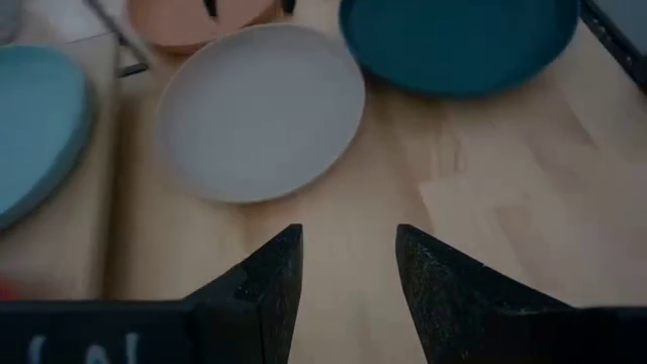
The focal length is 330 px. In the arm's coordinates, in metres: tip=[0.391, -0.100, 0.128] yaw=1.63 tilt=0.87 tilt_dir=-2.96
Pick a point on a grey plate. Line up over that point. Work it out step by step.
Grey plate: at (261, 111)
Going straight down, the gripper lands at: (370, 306)
Gap right in the image ≈ -0.090 m
Gap up in the image ≈ 0.174 m
Image right, in the arm's axes = (cos(yaw), sin(yaw)) = (cos(1.63), sin(1.63)) = (-0.059, 0.998)
Image up, in the arm's axes = (-sin(yaw), cos(yaw)) = (-0.998, -0.059)
Move = gap right · image right + gap up · image up = -0.090 · (-0.059, 0.998) + 0.174 · (-0.998, -0.059) = (-0.168, -0.100) m
Goal = tip + move = (0.391, -0.100) + (-0.168, -0.100) = (0.223, -0.200) m
Distance to move = √((-0.168)² + (-0.100)²) = 0.196 m
Lined up to begin with (within 0.02 m)? 0.196 ≥ 0.02, so no
